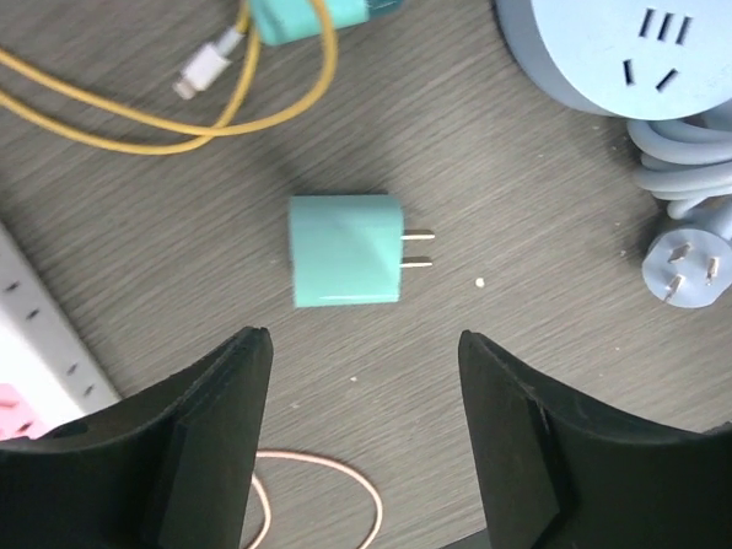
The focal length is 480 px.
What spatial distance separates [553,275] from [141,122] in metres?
0.188

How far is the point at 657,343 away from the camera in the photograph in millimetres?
261

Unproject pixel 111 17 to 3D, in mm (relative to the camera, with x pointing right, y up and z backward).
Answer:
(-83, 83, -158)

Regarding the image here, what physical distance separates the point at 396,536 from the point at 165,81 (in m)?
0.301

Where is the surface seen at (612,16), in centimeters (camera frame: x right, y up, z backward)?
(7.4, 7.7, -14.3)

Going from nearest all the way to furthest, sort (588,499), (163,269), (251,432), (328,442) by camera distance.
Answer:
(588,499) < (251,432) < (163,269) < (328,442)

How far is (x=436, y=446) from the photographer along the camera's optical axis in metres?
0.281

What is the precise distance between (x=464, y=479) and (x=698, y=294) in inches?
6.82

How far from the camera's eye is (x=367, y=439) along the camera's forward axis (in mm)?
271

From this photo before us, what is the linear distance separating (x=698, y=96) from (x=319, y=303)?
14.9 cm

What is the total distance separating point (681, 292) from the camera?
21.1 centimetres

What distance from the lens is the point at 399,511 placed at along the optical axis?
30.8 cm

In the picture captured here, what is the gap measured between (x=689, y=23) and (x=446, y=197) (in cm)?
9.8

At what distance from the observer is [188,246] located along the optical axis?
201 millimetres

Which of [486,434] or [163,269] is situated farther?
[163,269]

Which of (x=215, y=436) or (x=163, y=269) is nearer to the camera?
(x=215, y=436)

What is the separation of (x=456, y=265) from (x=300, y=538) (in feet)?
0.701

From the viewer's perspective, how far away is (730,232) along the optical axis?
0.653ft

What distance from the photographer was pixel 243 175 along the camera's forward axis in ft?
0.618

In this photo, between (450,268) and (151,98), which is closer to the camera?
(151,98)

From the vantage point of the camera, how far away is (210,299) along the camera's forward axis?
0.214 m

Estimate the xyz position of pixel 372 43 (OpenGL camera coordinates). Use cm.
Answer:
(0.2, 8.1, -17.0)

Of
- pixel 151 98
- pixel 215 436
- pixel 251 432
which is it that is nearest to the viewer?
pixel 215 436
